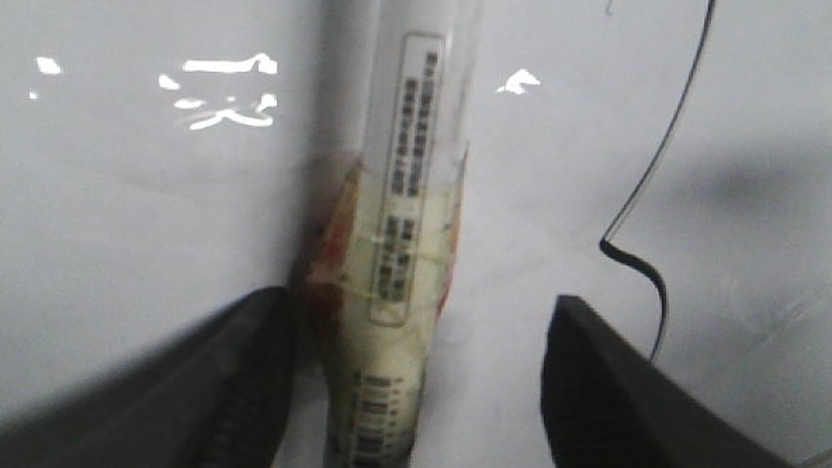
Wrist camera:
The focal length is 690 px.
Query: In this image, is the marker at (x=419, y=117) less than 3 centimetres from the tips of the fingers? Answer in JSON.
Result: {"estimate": false}
